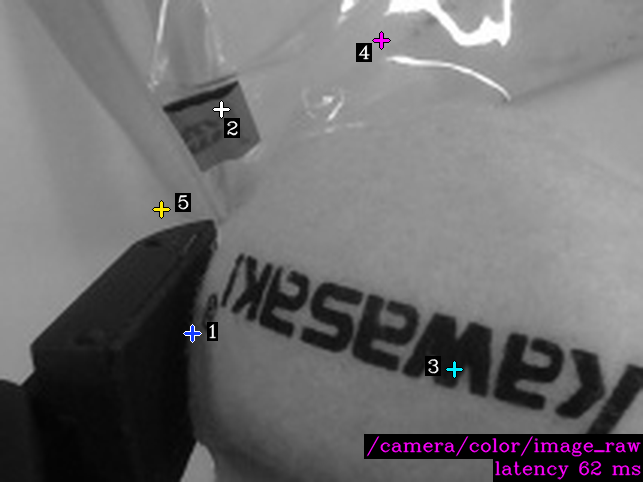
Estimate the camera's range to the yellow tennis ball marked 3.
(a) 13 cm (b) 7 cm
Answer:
(b)
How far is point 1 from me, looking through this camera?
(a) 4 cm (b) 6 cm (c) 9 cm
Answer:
(c)
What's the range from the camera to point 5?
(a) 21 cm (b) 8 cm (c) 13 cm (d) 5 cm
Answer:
(a)
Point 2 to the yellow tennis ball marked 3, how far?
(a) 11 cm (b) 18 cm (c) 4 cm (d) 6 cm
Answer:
(a)
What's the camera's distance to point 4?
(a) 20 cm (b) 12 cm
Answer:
(a)
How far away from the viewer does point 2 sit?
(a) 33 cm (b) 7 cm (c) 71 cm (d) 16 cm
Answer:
(d)
